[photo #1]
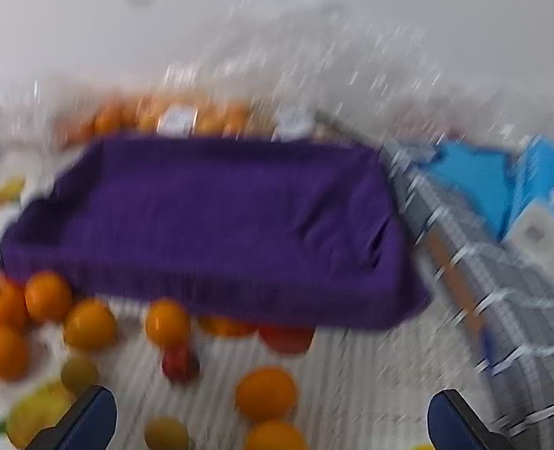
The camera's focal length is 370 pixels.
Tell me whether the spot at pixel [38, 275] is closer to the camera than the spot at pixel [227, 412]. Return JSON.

{"answer": false}

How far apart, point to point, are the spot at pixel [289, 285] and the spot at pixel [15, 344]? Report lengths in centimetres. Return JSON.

{"answer_cm": 20.1}

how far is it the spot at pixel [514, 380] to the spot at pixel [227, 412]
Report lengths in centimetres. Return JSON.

{"answer_cm": 18.0}

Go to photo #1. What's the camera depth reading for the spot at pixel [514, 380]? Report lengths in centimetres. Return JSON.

{"answer_cm": 18.0}

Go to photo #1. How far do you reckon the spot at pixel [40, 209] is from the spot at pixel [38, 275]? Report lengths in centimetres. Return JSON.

{"answer_cm": 8.0}

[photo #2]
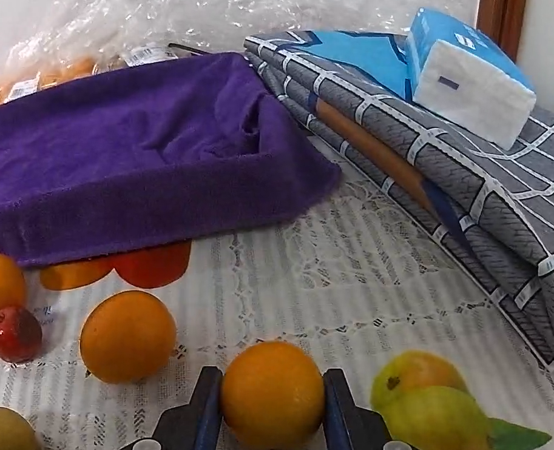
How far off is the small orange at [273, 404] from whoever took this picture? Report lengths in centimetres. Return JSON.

{"answer_cm": 8.8}

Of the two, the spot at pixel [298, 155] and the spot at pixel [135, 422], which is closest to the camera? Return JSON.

{"answer": "spot at pixel [135, 422]"}

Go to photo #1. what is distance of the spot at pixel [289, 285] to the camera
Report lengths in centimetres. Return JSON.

{"answer_cm": 23.8}

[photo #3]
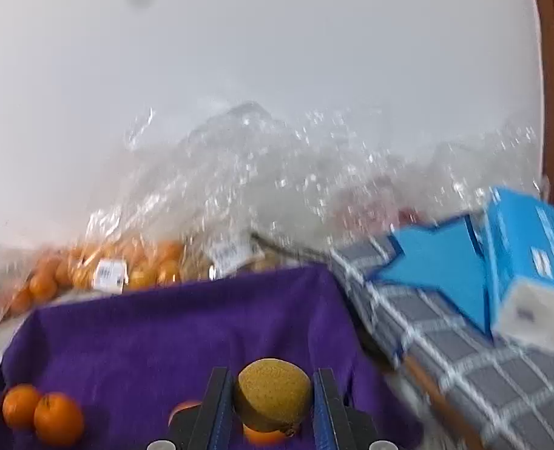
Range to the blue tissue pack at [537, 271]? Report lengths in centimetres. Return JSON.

{"answer_cm": 21.3}

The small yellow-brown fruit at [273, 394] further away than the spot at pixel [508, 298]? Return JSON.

{"answer": false}

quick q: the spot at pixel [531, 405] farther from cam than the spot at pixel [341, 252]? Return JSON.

{"answer": false}

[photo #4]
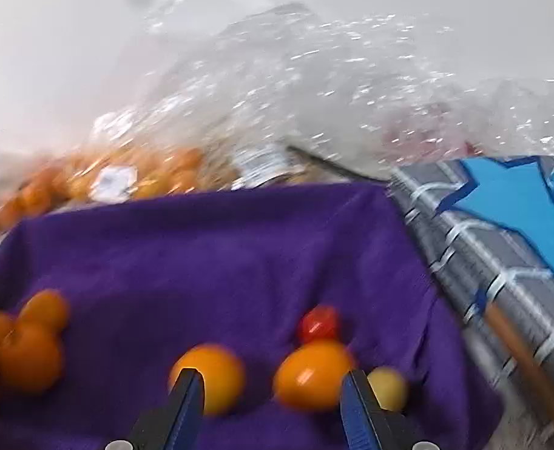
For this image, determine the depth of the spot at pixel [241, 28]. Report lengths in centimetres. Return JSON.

{"answer_cm": 36.9}

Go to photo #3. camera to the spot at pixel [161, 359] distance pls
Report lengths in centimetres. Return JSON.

{"answer_cm": 30.4}

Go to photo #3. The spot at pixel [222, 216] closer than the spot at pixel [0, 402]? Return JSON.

{"answer": false}

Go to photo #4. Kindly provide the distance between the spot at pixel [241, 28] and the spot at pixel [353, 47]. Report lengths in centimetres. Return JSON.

{"answer_cm": 12.1}

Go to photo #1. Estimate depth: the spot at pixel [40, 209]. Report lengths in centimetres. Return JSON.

{"answer_cm": 31.5}

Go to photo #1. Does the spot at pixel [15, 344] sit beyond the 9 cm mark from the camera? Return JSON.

{"answer": true}

